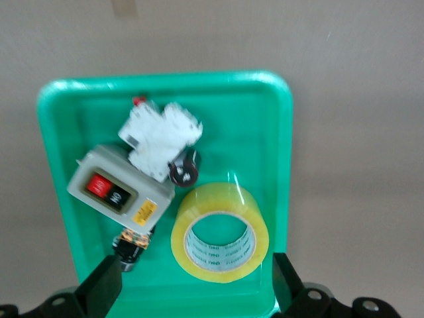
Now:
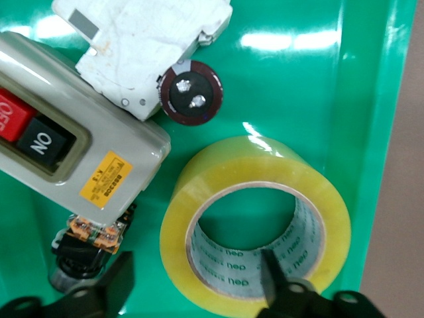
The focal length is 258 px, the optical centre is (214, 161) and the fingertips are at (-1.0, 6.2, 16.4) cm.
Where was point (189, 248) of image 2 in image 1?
[186, 245]
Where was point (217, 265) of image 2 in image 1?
[202, 254]
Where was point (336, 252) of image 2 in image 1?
[262, 246]
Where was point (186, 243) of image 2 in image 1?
[184, 242]
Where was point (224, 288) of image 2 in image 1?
[206, 266]
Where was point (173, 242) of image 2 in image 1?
[178, 242]
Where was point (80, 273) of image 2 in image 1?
[127, 259]
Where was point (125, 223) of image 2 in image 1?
[151, 232]
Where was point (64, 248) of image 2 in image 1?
[119, 246]
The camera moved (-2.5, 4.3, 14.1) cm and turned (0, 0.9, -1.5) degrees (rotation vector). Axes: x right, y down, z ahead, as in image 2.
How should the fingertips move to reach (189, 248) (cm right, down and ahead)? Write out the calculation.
Same point in image 1: (186, 245)
Lens distortion: small
Corrected for the turn = (186, 245) rotated by (0, -0.9, 1.5) degrees = (180, 244)
Parallax in x = 180 - 189 = -9 px, too small to triangulate
Depth by eye ≈ 14.8 cm
Right of the camera = (x - centre x) × depth / focal length = (189 - 214) × 14.8 / 258 = -1.4 cm
Down from the camera = (y - centre y) × depth / focal length = (248 - 161) × 14.8 / 258 = 5.0 cm
Offset = (right, down, depth) - fingertips = (-1.4, 5.0, 14.8) - (-1.0, 6.2, 16.4) = (-0.4, -1.2, -1.6) cm
Would closing now pinch that exact spot? maybe
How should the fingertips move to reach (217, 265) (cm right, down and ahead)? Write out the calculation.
Same point in image 1: (202, 254)
Lens distortion: small
Corrected for the turn = (202, 254) rotated by (0, -0.9, 1.5) degrees = (196, 254)
Parallax in x = 196 - 217 = -21 px
Pixels from centre = 196 - 214 = -18 px
Depth = (focal length × move right - pixels from centre × move ahead) / parallax = (258 × (-2.5) - (-18) × 14.1) / (-21) = (-645 - (-253.8)) / (-21) = -391.2 / (-21) = 18.6 cm
Right of the camera = (x - centre x) × depth / focal length = (217 - 214) × 18.6 / 258 = 0.2 cm
Down from the camera = (y - centre y) × depth / focal length = (265 - 161) × 18.6 / 258 = 7.5 cm
Offset = (right, down, depth) - fingertips = (0.2, 7.5, 18.6) - (-1.0, 6.2, 16.4) = (1.2, 1.3, 2.2) cm
Would closing now pinch that exact spot? no
